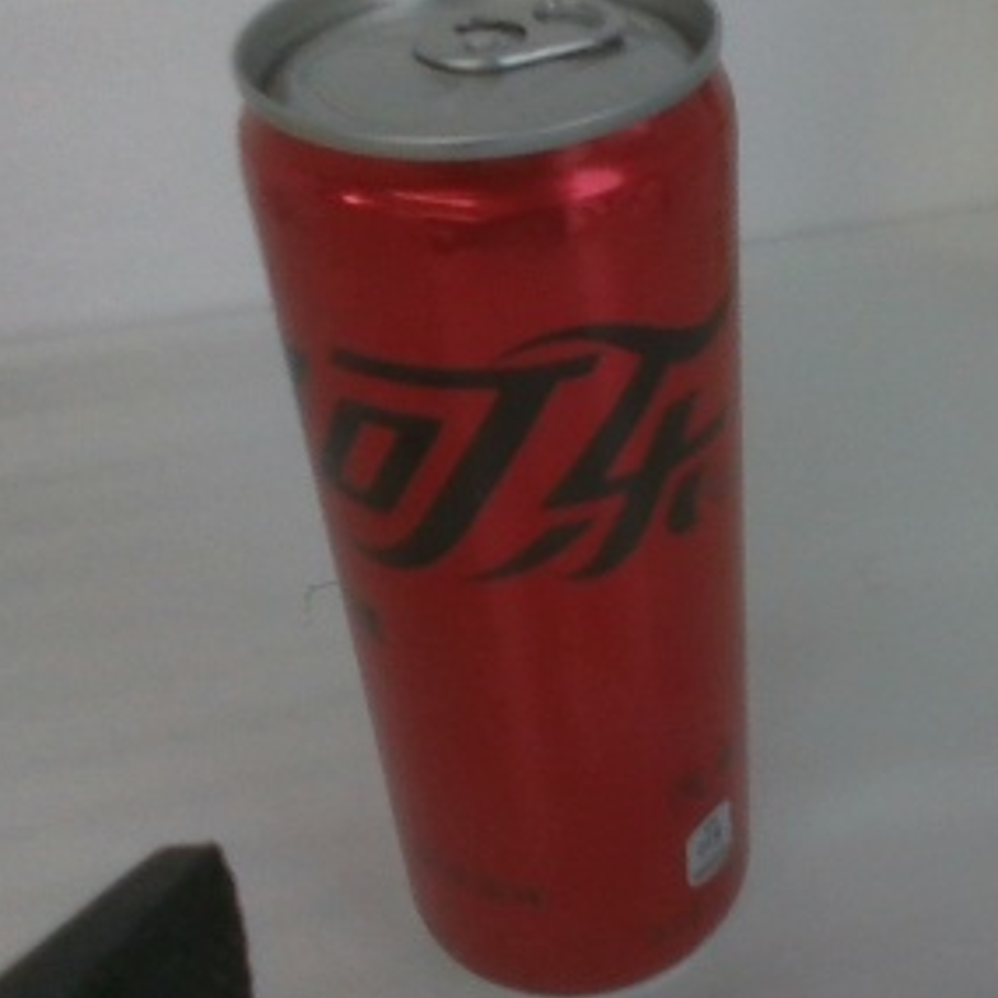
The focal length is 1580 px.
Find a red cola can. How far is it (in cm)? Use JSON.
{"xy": [491, 117], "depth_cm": 15.9}
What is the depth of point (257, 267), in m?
0.42
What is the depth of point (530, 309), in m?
0.17
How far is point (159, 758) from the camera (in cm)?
30.2
